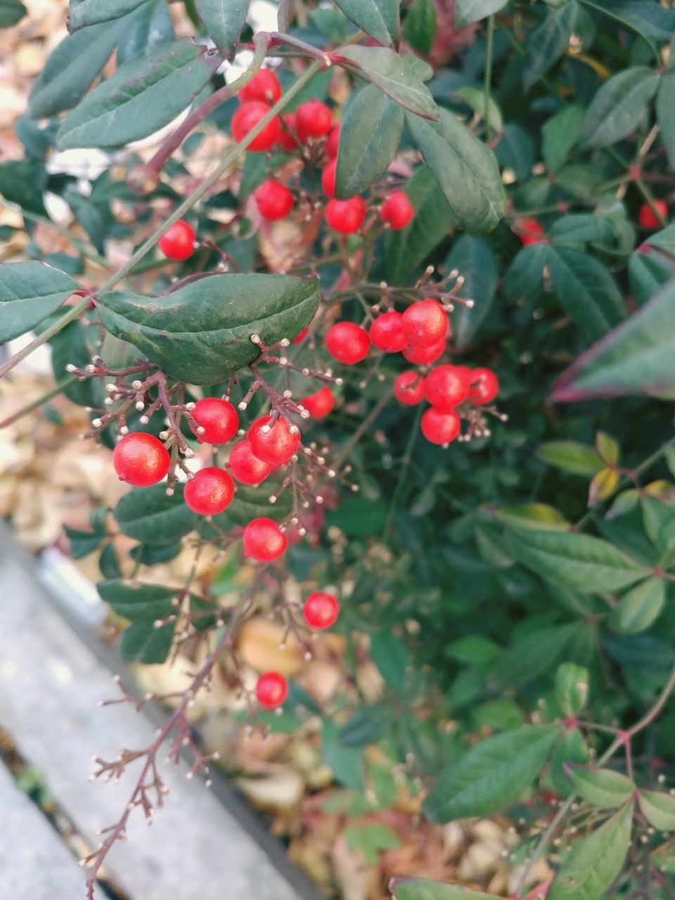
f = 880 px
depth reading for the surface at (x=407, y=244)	18 centimetres
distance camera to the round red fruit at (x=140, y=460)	13 centimetres
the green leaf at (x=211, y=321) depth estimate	13 centimetres
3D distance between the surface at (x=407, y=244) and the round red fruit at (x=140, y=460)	8 centimetres
